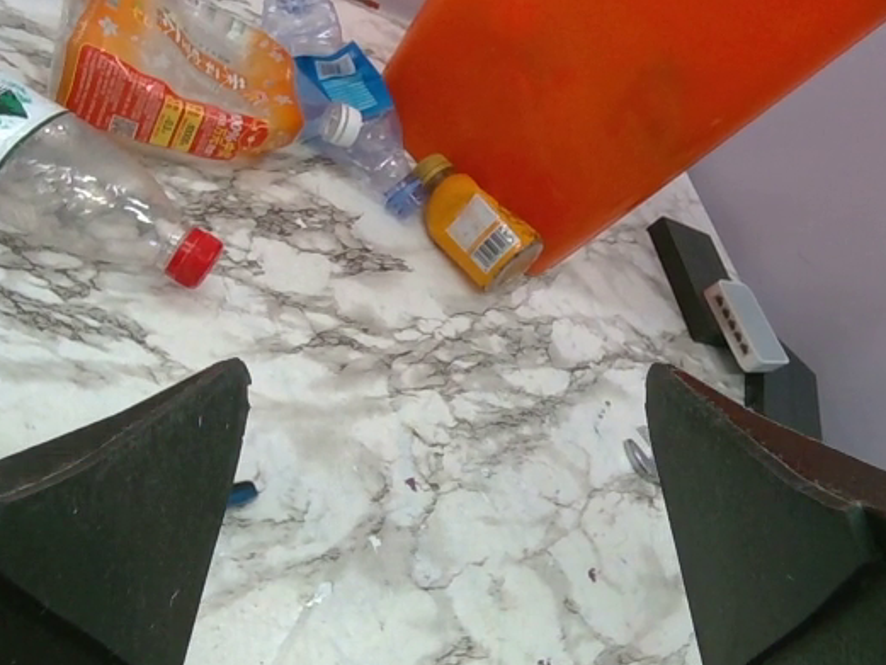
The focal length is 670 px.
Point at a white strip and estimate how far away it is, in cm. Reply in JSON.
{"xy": [726, 323], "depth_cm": 72.4}
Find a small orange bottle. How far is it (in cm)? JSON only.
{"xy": [475, 228], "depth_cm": 51.9}
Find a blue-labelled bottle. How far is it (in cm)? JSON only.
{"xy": [344, 82], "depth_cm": 53.8}
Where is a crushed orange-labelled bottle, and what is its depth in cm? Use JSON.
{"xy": [165, 73], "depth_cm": 39.0}
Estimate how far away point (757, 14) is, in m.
0.41
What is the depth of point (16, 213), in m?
0.32
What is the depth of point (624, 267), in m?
0.72
